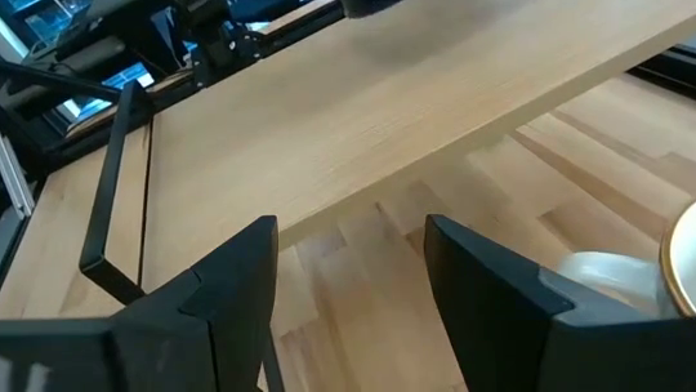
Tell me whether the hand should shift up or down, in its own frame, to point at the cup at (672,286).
down
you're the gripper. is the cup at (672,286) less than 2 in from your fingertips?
No.
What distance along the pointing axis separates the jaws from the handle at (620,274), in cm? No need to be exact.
4
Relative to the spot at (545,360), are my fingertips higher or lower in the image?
Higher.
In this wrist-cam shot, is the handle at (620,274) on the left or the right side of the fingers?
right
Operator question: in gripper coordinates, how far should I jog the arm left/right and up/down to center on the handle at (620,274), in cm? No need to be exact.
right: 11 / down: 5
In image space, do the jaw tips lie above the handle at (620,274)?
Yes.
